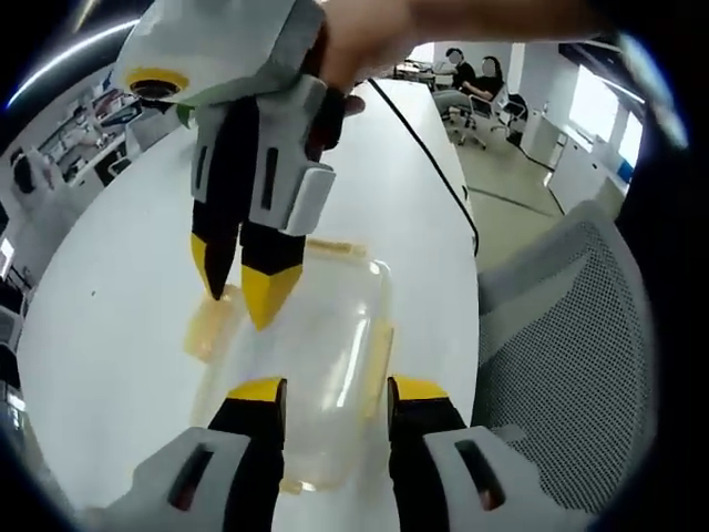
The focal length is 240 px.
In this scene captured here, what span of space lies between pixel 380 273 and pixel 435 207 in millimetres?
151

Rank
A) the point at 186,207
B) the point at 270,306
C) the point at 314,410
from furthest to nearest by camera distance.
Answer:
the point at 186,207, the point at 314,410, the point at 270,306

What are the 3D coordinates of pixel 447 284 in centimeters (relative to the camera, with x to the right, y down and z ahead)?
(11.0, 1.7, 24.5)

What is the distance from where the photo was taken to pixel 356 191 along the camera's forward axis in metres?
0.345

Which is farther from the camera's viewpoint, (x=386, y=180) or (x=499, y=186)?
(x=499, y=186)

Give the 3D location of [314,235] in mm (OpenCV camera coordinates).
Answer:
(-43, -41, 289)

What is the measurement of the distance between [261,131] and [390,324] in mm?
193

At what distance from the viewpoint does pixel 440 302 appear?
0.760 feet

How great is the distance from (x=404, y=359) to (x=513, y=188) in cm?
239.2

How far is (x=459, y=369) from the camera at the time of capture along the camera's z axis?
18.8 cm

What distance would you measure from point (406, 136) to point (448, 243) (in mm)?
356

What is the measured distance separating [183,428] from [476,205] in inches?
77.30

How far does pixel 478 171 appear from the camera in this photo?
6.271ft

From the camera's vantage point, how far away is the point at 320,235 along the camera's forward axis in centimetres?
28.9

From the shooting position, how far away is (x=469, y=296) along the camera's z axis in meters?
0.235

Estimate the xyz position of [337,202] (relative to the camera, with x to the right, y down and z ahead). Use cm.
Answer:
(-1.6, -9.6, 32.9)

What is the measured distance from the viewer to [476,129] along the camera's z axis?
2606mm

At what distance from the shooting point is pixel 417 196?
0.338 metres

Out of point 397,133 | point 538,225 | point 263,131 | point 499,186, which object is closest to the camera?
point 263,131

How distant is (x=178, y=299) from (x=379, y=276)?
244 mm

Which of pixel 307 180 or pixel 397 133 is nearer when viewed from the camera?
pixel 307 180

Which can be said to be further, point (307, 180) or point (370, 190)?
point (370, 190)

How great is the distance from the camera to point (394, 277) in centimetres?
25.1
